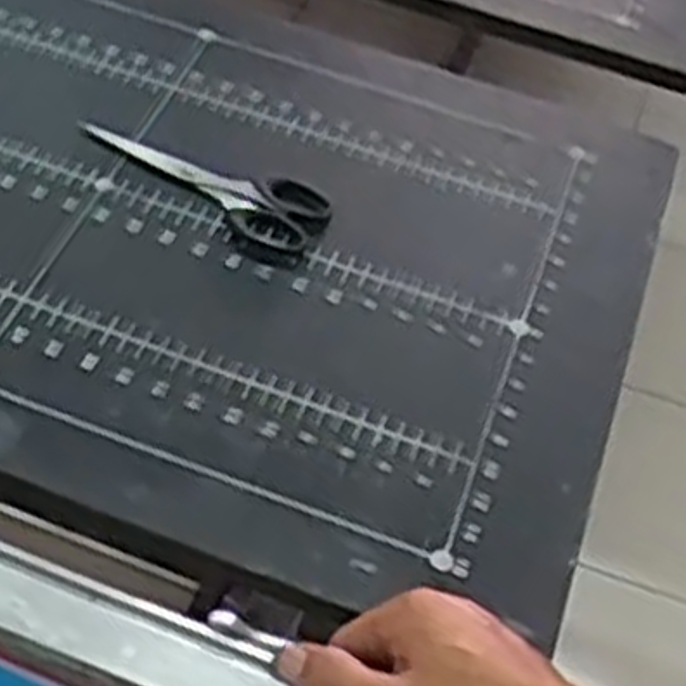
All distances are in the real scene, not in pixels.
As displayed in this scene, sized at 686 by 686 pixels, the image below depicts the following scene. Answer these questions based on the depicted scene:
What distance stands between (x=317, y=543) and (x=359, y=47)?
0.40 meters

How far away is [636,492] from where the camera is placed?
1.84 m

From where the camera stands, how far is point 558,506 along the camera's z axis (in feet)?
2.19

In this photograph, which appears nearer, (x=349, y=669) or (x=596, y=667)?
(x=349, y=669)

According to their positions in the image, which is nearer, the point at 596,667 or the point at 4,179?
the point at 4,179

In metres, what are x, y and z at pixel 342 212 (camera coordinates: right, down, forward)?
(-0.001, -0.077, 0.770)

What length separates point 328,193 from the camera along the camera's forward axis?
776 millimetres

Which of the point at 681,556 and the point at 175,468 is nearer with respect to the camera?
the point at 175,468

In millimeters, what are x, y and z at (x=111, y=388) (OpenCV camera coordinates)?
(-119, 24, 671)

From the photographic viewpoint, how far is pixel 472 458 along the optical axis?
67.1 cm

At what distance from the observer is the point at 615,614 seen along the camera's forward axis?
1.66 meters

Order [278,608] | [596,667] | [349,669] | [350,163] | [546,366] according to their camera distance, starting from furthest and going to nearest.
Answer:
[596,667], [350,163], [546,366], [278,608], [349,669]

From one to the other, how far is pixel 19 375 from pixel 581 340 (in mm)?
306

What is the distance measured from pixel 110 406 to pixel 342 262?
0.546 feet

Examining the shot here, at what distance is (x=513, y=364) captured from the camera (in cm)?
72.1

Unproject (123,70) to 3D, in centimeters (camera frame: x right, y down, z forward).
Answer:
(-14.3, -17.8, 84.6)

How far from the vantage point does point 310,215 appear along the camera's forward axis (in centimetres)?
76.7

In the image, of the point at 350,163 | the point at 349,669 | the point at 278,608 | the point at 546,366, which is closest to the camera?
the point at 349,669

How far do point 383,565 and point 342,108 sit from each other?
0.34 metres

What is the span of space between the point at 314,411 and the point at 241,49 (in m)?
0.30

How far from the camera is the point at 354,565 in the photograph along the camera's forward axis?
62.3 cm

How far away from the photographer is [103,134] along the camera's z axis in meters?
0.80

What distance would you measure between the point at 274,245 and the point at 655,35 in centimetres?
37.8
